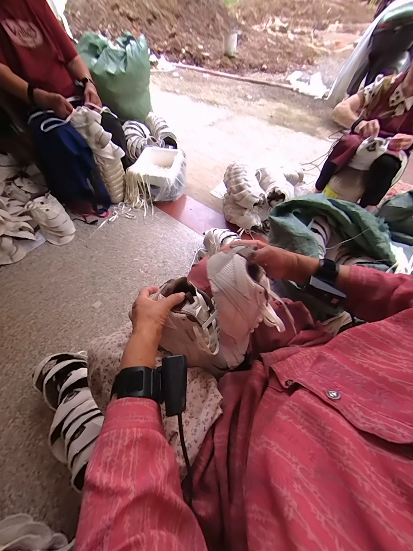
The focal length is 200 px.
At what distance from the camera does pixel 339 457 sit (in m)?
0.16

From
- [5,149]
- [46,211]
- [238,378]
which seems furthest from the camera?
[5,149]

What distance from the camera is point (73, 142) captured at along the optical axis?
3.079 ft

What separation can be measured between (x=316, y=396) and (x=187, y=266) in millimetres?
835

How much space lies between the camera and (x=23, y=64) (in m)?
0.90

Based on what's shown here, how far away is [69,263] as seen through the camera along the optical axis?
3.309ft

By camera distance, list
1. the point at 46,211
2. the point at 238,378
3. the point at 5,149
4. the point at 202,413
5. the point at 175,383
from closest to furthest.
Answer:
the point at 175,383 < the point at 202,413 < the point at 238,378 < the point at 46,211 < the point at 5,149

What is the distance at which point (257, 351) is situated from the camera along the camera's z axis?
1.235 feet

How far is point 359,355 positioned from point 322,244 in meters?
0.53

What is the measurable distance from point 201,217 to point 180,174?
1.089ft

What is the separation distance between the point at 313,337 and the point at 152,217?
1104 mm

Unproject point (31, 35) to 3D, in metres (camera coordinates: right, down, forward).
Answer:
(-0.791, -1.083, 0.887)

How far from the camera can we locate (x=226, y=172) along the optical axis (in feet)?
3.95

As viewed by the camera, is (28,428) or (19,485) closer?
(19,485)

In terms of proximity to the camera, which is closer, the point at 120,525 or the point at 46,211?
the point at 120,525

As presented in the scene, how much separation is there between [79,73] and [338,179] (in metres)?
1.57

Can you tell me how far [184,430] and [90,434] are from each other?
1.253 ft

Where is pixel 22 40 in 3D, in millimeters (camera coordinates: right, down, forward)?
(-817, -1040, 869)

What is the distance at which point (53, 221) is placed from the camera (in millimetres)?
1031

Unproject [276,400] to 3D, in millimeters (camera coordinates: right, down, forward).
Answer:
(96, 172, 269)

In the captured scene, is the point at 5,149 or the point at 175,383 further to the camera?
the point at 5,149

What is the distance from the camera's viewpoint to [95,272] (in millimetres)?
973

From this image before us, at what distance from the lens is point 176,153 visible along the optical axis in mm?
1348
